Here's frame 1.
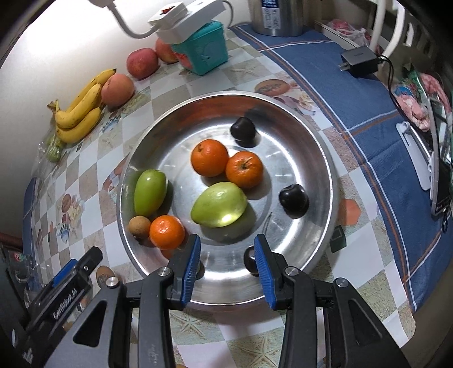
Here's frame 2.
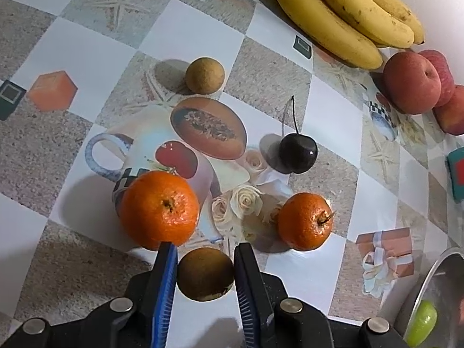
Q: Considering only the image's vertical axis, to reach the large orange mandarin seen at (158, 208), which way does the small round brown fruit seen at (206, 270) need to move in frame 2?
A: Up.
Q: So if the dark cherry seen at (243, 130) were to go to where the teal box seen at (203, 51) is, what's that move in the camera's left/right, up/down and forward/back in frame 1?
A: 2.1in left, 6.1in up and 0.9in forward.
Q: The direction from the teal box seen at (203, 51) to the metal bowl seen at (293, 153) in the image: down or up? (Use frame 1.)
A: Down.
